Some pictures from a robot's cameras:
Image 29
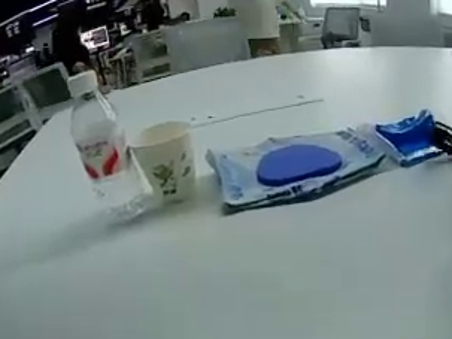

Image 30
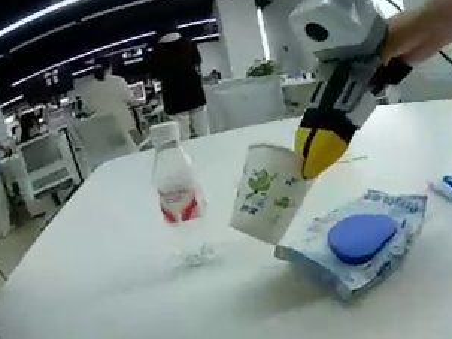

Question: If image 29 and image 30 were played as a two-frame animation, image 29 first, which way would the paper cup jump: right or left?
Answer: right

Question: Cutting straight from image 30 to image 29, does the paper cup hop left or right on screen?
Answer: left

